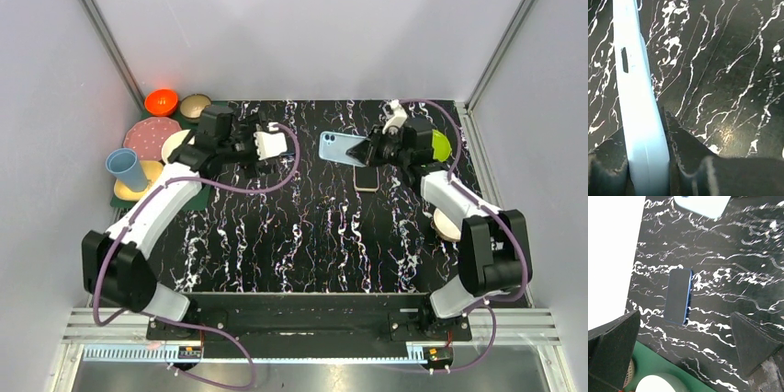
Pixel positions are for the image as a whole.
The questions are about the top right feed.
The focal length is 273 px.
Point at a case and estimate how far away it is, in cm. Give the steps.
Pixel: (635, 107)
Endpoints: (621, 112), (657, 106)
Size in the image = √((657 − 621)² + (112 − 106)²) = 36 px
True size ≈ 1.2 cm
Distance = focal length × true size ÷ size in the image = 273 × 1.2 ÷ 36 = 9.1 cm
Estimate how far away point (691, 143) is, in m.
0.092
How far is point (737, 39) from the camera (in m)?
0.322
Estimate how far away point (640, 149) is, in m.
0.078
